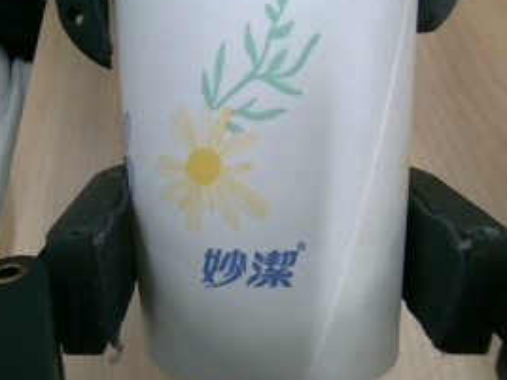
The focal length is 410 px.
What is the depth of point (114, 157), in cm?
20.9
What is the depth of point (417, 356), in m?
0.155
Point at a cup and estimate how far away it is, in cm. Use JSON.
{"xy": [267, 29], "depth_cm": 5.9}
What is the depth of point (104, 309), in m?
0.066
